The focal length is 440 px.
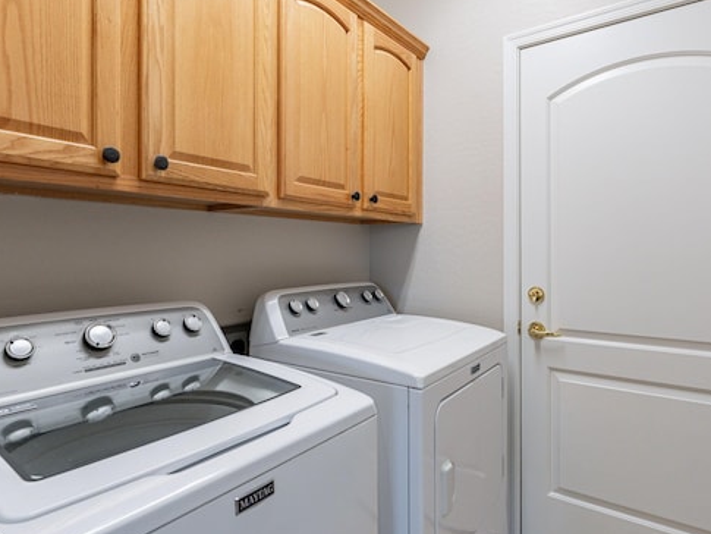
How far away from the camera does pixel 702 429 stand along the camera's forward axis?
58.7 inches

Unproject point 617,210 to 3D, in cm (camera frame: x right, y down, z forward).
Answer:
(99, -21, 162)

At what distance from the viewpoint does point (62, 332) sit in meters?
1.10

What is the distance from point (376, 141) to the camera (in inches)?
70.3

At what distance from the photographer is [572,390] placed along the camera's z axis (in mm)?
1741

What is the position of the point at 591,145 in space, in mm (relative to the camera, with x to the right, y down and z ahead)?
(919, -470, 1661)

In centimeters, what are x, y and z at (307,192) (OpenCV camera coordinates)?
(-16, -25, 146)

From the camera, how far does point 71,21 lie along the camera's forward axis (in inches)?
36.5

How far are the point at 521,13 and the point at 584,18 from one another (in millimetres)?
265

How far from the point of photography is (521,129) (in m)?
1.82

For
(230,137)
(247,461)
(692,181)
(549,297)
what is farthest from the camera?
(549,297)

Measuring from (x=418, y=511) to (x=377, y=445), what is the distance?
233 mm

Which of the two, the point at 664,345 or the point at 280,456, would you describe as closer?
the point at 280,456

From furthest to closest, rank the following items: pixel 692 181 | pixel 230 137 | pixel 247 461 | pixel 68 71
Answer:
pixel 692 181
pixel 230 137
pixel 68 71
pixel 247 461

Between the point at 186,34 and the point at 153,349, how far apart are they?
0.83m

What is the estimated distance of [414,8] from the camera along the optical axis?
213 centimetres

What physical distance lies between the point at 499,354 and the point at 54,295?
4.75 feet

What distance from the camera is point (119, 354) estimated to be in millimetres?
1152

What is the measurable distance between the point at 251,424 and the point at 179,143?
70cm

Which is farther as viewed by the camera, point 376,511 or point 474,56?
point 474,56

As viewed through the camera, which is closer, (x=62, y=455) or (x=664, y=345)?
(x=62, y=455)

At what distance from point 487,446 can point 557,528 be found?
2.06 feet

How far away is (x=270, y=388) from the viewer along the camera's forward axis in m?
1.08
